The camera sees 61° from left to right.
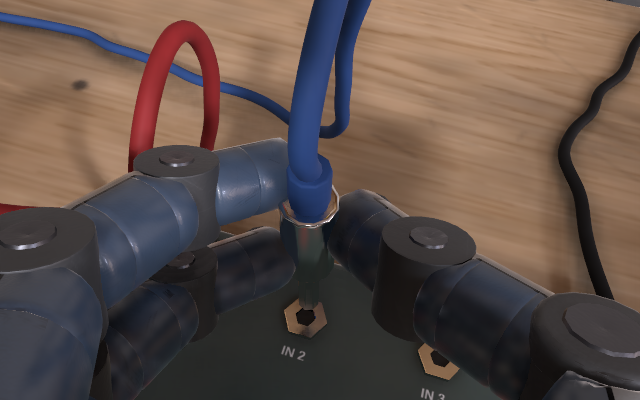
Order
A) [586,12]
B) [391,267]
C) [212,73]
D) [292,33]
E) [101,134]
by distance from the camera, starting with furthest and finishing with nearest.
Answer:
1. [586,12]
2. [292,33]
3. [101,134]
4. [212,73]
5. [391,267]

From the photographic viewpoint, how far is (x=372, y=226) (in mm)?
111

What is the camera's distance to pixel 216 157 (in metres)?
0.11

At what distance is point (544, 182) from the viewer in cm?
27.3

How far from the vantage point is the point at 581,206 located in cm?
25.3

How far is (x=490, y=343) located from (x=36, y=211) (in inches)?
2.89

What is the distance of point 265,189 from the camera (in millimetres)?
111

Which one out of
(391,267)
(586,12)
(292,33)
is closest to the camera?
(391,267)

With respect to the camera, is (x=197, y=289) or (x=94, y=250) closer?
(x=94, y=250)

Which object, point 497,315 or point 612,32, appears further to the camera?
point 612,32

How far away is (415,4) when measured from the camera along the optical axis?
1.170ft

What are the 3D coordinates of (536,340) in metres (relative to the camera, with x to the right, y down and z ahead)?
(0.033, 0.021, 0.081)

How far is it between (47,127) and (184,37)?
0.17 metres

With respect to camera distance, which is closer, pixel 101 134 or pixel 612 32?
pixel 101 134

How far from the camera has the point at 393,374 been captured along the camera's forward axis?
16.6cm

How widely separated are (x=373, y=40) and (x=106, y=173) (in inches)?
6.93

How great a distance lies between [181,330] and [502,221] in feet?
0.63

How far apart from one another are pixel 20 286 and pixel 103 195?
25mm

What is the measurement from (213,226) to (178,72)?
0.660 feet

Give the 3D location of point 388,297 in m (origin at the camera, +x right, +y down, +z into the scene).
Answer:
(0.013, 0.019, 0.104)

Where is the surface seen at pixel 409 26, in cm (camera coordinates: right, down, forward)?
(5.7, -11.0, 34.2)

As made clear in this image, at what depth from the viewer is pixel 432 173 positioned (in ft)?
0.89

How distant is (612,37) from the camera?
0.35 metres
